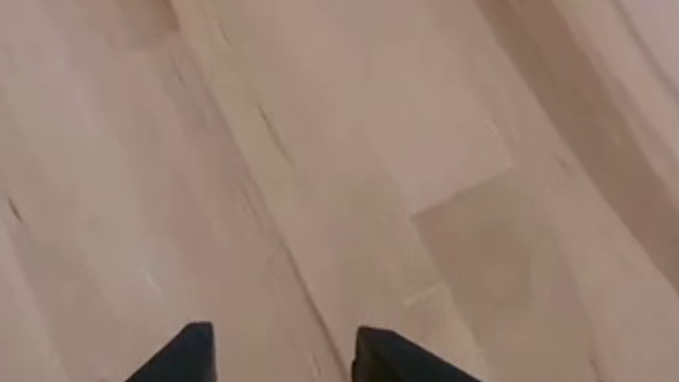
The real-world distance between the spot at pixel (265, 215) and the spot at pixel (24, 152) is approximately 10 cm.
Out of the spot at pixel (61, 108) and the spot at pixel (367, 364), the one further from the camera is the spot at pixel (61, 108).
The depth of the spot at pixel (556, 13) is 29 cm.
